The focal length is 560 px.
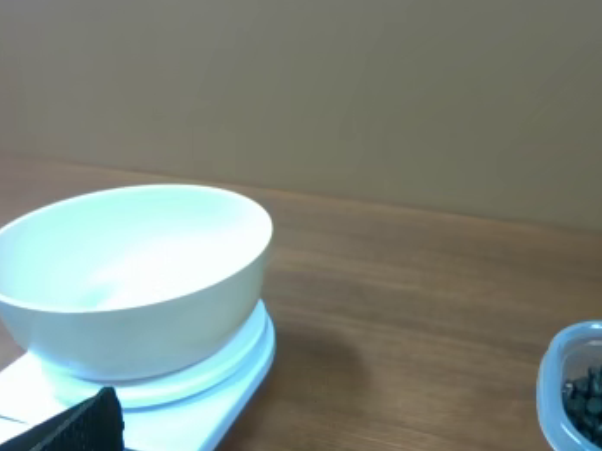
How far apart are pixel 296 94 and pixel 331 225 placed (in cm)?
15.7

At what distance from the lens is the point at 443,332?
16.69 inches

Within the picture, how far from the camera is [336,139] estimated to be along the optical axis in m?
0.646

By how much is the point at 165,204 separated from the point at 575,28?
0.400m

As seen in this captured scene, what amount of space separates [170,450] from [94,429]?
0.240 m

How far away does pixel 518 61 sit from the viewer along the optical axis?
0.527m

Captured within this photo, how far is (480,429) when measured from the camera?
1.096 feet

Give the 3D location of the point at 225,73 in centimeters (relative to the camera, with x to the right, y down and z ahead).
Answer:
(-8.3, -17.6, 66.9)

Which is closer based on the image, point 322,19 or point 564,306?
point 564,306

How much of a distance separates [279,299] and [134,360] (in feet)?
0.594

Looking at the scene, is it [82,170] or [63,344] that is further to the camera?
[82,170]

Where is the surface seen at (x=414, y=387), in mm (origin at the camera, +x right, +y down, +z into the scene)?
(77, 110, 373)

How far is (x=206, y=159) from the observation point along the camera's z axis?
733mm

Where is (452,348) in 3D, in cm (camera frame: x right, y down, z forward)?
(11.3, 9.2, 40.6)

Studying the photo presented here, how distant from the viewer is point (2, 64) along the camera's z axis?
79.8 cm

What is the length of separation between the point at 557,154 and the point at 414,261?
7.58 inches

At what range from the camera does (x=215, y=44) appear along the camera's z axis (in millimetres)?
660

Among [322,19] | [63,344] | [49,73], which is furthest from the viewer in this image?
[49,73]

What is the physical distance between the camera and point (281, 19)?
2.016 feet

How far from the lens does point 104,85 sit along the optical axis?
0.746m

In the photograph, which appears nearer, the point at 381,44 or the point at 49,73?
the point at 381,44

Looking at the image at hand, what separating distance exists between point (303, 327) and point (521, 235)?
0.265 m

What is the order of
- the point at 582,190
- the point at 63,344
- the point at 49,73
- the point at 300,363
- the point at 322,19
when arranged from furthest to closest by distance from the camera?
the point at 49,73, the point at 322,19, the point at 582,190, the point at 300,363, the point at 63,344
